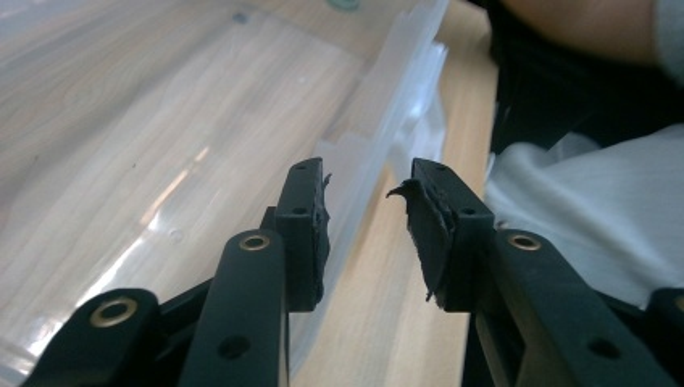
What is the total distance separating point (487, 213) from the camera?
8.0cm

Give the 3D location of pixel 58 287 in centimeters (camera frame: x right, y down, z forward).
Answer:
(-12.8, 4.3, 15.7)

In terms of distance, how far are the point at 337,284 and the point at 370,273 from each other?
0.071 ft

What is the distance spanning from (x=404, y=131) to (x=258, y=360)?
0.11 meters

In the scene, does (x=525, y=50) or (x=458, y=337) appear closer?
(x=458, y=337)

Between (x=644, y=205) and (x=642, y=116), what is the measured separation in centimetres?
21.9

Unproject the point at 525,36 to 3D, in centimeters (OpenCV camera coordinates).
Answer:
(21.1, -17.9, 39.6)

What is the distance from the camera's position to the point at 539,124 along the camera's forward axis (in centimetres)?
39.5

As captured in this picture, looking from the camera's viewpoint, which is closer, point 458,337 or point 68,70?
point 458,337

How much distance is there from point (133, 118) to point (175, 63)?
62 mm

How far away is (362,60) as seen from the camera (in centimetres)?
32.6

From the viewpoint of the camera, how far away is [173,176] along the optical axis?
0.20m

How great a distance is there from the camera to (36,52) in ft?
0.75

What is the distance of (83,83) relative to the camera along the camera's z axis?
225 millimetres

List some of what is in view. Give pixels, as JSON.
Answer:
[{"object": "box", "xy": [379, 152]}]

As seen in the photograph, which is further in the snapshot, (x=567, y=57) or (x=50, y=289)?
(x=567, y=57)

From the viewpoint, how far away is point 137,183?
196mm

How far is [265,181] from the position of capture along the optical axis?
0.22 meters
